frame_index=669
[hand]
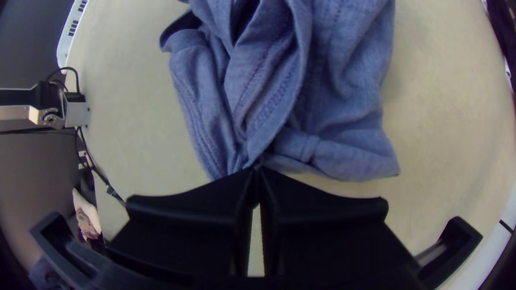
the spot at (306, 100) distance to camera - 0.13 metres
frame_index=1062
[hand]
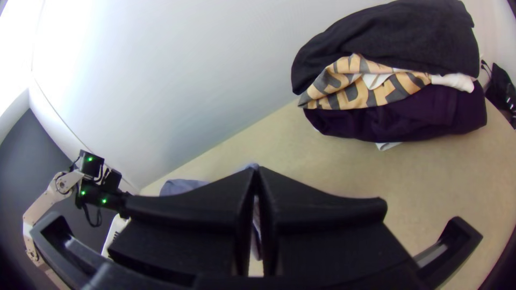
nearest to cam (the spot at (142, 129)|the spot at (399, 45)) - the spot at (399, 45)
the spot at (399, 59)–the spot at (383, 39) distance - 0.03 metres
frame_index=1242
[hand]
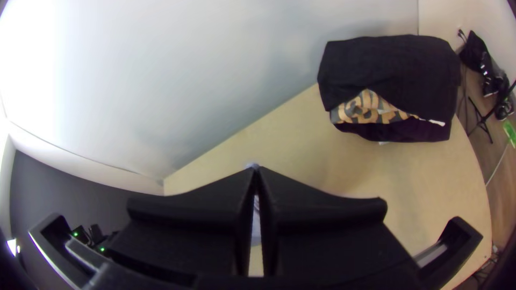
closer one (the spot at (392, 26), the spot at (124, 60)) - the spot at (124, 60)
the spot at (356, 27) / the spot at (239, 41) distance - 0.41 metres
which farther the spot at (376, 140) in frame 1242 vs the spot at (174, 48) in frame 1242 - the spot at (174, 48) in frame 1242
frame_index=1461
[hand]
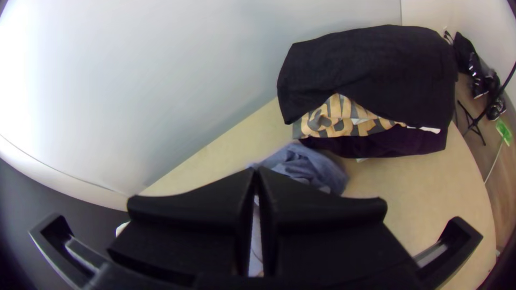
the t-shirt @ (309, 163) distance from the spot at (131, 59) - 0.51 metres
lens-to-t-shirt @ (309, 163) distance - 0.35 metres
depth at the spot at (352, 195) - 0.30 metres
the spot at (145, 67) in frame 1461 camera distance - 0.43 metres
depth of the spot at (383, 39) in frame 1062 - 0.17 metres
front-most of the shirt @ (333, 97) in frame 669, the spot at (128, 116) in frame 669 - the shirt @ (333, 97) in frame 669
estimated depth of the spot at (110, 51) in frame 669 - 0.23 metres
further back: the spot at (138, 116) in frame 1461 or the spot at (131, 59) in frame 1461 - the spot at (138, 116) in frame 1461
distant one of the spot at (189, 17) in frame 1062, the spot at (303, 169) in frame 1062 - the spot at (189, 17) in frame 1062
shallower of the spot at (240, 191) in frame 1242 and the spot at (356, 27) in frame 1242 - the spot at (240, 191) in frame 1242
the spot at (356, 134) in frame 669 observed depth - 0.12 metres
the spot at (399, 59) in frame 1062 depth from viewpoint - 0.16 metres
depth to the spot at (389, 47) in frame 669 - 0.12 metres
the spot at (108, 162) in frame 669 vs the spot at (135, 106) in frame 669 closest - the spot at (135, 106) in frame 669
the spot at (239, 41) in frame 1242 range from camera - 0.50 metres
